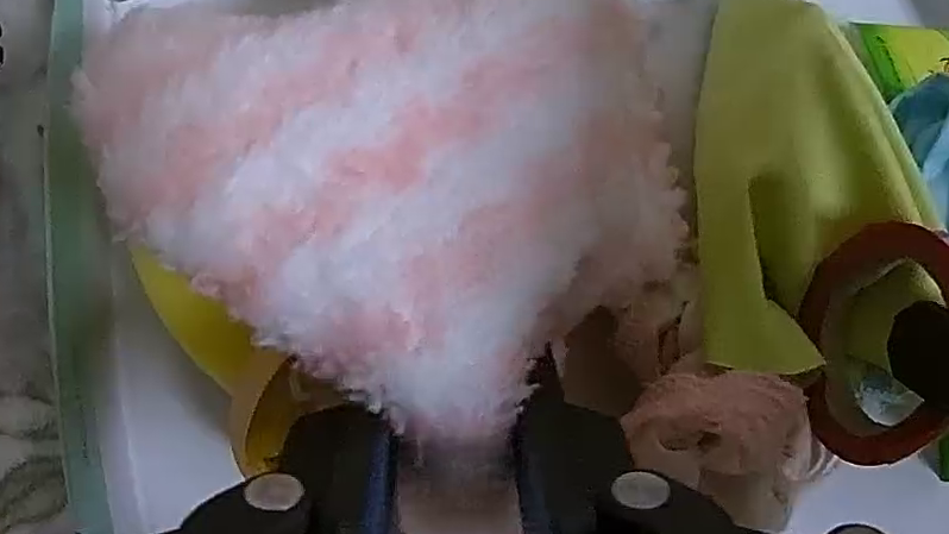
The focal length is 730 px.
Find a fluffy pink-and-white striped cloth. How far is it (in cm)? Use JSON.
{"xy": [420, 173], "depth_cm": 10.0}
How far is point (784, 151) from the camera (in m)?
0.154
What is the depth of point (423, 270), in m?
0.096
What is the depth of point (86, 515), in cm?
12.2
